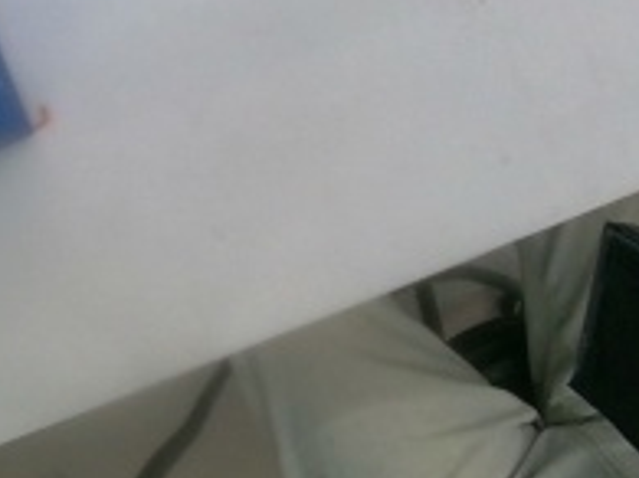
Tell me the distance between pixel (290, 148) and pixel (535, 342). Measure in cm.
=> approx. 33.5 cm
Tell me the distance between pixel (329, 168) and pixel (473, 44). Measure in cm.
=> approx. 9.1 cm
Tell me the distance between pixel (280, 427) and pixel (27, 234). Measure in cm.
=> approx. 25.7 cm
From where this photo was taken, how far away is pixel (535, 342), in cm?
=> approx. 60.3 cm
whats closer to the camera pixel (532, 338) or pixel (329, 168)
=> pixel (329, 168)
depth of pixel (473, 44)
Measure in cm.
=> approx. 35.9 cm
